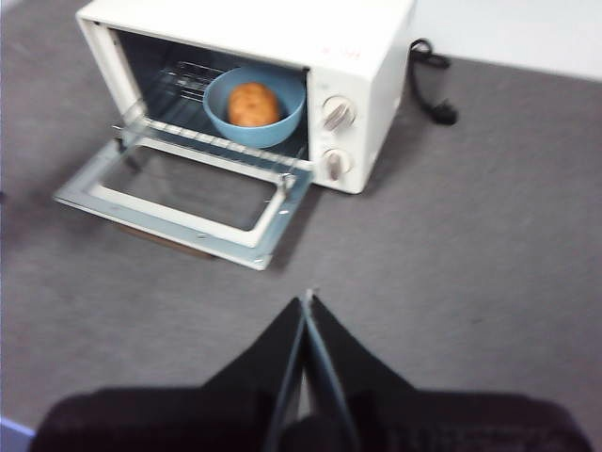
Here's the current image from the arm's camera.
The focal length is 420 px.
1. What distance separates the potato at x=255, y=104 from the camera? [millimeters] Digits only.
490
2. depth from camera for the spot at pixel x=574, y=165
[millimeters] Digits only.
613
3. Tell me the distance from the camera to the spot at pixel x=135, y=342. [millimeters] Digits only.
468
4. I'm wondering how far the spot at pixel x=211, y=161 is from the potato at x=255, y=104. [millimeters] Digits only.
132
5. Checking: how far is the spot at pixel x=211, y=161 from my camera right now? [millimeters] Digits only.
587
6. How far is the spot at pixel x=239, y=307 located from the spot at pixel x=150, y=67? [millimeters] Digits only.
350
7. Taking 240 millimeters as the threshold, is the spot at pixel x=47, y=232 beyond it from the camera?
Yep
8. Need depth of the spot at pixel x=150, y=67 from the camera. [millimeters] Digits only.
581
